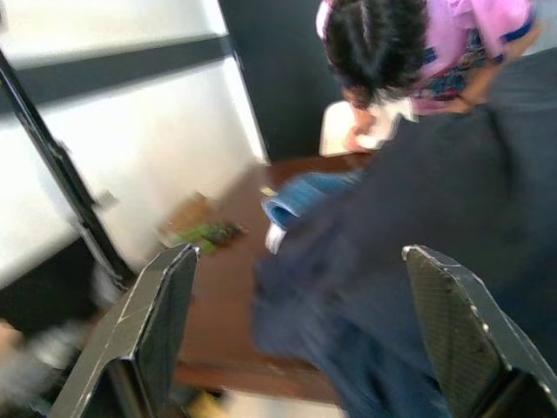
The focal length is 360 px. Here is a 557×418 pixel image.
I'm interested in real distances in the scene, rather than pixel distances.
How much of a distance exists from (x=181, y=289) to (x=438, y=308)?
0.219 feet

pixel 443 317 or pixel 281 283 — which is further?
pixel 281 283

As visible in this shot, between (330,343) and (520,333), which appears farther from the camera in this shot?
(330,343)

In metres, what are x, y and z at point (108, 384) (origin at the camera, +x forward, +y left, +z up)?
(0.064, 0.031, -0.033)

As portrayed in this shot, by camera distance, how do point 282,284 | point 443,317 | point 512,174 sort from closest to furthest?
point 443,317
point 512,174
point 282,284

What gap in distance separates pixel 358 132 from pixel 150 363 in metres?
0.922

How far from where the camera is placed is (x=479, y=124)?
0.804 feet

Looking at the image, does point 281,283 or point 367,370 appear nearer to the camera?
point 367,370

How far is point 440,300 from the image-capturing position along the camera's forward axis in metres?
0.089

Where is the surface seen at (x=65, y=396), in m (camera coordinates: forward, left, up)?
(0.060, 0.036, -0.033)

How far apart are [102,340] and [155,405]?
0.019 metres

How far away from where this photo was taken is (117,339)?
0.069 metres

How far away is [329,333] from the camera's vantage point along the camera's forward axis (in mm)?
238

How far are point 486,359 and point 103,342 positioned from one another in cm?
7.6

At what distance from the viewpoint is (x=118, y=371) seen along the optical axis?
66mm

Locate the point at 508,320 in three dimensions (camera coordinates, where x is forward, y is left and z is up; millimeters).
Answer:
(74, -49, -24)

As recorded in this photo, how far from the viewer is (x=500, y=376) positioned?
0.066 meters

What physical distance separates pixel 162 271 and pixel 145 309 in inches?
0.49

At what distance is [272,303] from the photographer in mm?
315

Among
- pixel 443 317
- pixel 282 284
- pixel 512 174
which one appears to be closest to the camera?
pixel 443 317

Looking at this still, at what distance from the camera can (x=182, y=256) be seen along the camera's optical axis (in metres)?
0.097

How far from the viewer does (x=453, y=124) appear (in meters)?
0.271

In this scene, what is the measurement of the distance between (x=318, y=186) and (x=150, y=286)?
0.325 m
